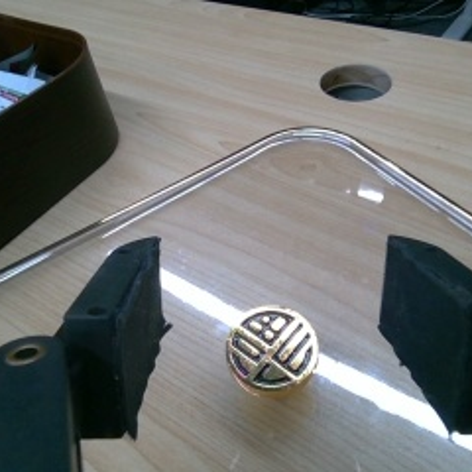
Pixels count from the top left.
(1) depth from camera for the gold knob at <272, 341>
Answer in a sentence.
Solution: Its depth is about 15.1 cm.
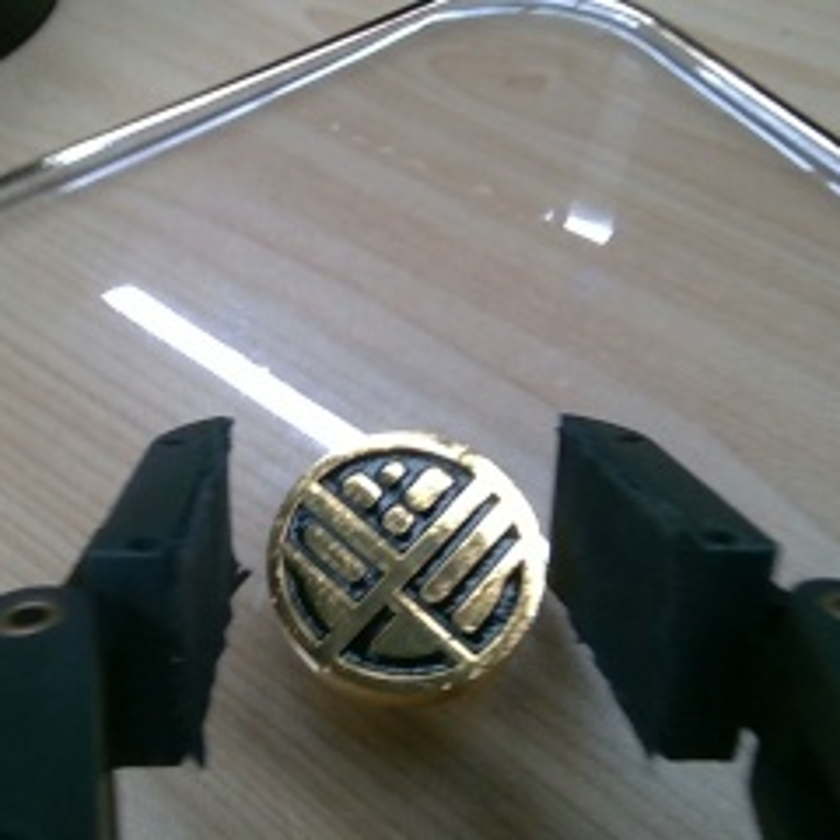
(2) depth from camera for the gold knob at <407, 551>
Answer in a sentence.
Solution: Its depth is about 9.0 cm.
